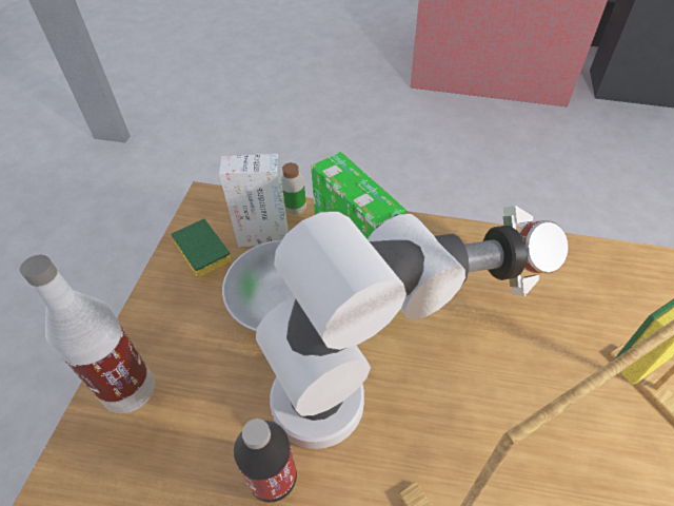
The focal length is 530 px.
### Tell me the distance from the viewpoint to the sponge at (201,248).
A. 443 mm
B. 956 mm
B.

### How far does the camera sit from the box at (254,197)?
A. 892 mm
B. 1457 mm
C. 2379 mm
A.

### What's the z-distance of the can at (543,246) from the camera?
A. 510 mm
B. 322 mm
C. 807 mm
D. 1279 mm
C.

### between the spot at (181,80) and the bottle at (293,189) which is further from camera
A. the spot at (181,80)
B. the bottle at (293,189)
A.

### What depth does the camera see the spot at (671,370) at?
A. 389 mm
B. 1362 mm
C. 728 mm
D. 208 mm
C.

